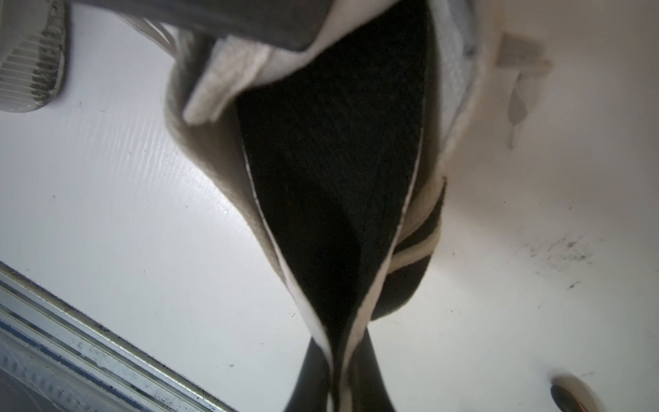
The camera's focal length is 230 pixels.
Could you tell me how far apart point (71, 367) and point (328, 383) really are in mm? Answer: approximately 352 millimeters
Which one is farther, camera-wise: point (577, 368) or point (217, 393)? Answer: point (217, 393)
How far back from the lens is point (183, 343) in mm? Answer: approximately 223 millimeters
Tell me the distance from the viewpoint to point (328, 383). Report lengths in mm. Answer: approximately 70 millimeters
